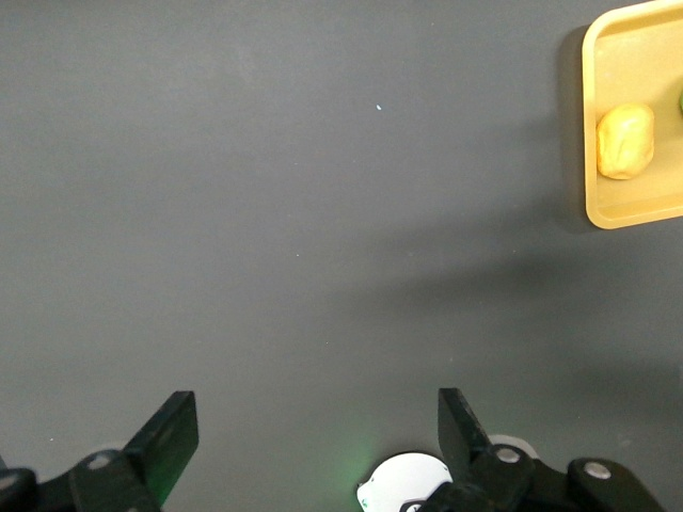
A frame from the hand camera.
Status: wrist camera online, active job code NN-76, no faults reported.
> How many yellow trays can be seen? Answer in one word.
One
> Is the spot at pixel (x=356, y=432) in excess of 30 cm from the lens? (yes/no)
yes
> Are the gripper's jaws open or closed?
Open, wide apart
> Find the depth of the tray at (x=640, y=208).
55.9 cm
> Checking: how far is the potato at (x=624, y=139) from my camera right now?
49.9 cm
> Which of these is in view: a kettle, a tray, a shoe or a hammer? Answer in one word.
Tray
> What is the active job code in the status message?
NN-76
